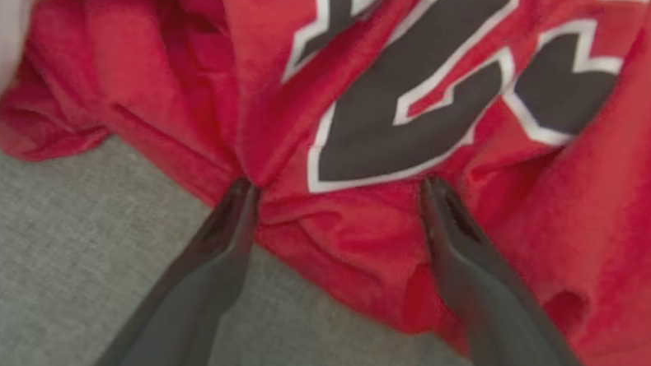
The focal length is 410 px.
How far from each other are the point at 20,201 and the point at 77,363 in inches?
1.54

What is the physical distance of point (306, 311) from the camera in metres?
0.086

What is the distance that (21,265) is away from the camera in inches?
3.47

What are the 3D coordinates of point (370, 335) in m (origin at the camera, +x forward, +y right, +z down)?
(0.084, 0.009, 0.032)

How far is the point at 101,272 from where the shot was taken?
8.7 centimetres

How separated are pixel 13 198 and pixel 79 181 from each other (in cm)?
1.5

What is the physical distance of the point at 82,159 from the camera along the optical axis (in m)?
0.097

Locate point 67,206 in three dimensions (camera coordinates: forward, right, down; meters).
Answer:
(0.092, -0.059, 0.005)

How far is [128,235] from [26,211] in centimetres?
2.5

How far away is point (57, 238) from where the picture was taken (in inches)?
3.52

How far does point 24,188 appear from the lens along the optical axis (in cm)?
9.3

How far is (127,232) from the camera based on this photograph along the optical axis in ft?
0.296

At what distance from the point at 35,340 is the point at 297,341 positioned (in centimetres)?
5.6

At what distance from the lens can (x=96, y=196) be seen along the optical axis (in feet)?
0.303

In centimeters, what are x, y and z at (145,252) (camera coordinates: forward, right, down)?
(8.9, -4.0, 1.5)

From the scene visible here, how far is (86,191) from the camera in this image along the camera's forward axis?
0.305ft
